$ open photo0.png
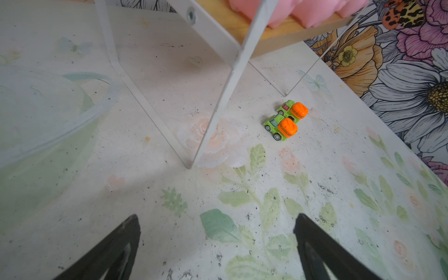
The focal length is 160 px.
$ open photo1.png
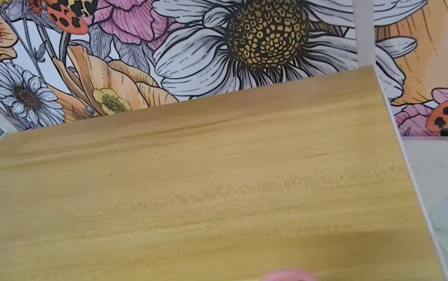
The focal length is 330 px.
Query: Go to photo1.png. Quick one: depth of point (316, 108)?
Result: 201 millimetres
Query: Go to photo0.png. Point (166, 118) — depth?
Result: 235 millimetres
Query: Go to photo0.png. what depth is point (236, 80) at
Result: 98 millimetres
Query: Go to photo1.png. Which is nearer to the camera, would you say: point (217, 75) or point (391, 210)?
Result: Point (391, 210)
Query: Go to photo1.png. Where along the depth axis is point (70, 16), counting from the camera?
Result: 482 millimetres
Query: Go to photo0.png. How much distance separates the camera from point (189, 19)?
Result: 91 millimetres
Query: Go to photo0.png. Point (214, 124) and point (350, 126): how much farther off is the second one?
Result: 281 millimetres
